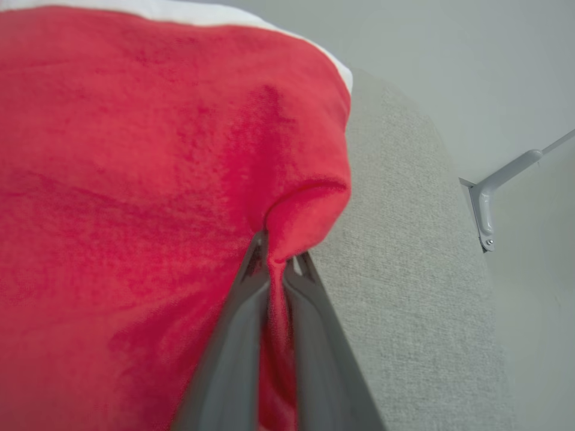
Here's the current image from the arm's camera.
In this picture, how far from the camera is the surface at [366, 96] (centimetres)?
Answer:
30.7 centimetres
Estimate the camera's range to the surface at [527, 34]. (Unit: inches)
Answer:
20.7 inches
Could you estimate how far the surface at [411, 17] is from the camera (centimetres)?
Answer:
51.4 centimetres
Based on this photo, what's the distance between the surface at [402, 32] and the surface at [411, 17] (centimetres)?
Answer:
2.8 centimetres
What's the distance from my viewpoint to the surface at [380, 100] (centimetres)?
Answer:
31.3 centimetres
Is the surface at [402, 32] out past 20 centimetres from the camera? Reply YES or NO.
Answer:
YES
